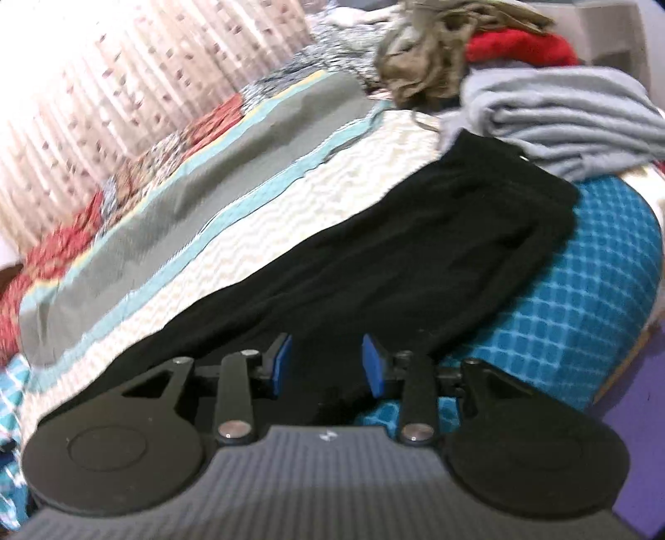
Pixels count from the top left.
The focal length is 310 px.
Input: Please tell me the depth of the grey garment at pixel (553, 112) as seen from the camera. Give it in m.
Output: Roughly 0.169 m.
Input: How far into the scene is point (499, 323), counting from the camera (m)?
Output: Roughly 0.159 m.
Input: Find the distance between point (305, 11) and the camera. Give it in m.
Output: Roughly 1.035 m.
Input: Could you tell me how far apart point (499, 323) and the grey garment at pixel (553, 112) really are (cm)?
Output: Roughly 17.0 cm.
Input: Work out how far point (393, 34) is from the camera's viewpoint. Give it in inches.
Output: Roughly 14.8 in.
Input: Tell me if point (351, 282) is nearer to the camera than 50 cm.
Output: Yes.
